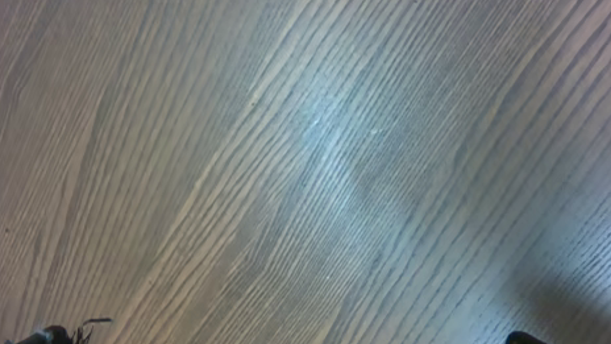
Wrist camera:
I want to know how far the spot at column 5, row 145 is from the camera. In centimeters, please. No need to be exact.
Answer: About 42 cm.
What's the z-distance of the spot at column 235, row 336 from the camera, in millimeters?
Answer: About 384 mm.
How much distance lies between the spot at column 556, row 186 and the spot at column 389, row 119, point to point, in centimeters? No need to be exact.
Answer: About 13 cm.
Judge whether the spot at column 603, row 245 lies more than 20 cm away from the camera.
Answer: Yes.
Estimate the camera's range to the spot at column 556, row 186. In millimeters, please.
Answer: About 313 mm.
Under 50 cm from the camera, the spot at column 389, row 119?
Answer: Yes.
